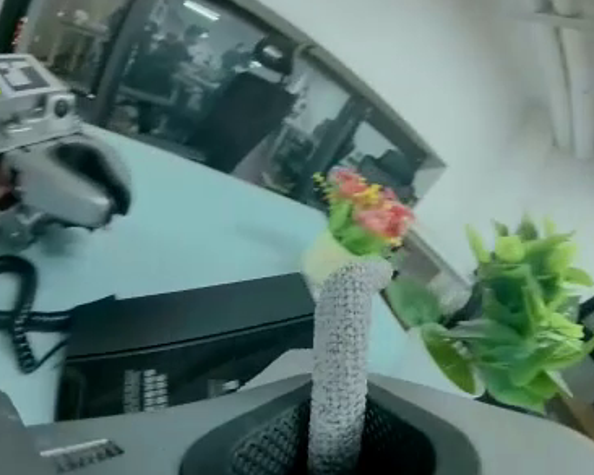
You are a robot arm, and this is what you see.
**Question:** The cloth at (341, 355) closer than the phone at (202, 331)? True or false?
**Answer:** true

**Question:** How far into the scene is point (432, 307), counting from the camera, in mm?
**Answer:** approx. 260 millimeters

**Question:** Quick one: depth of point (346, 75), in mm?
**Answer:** approx. 1605 millimeters

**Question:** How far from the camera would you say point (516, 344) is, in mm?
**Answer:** approx. 155 millimeters

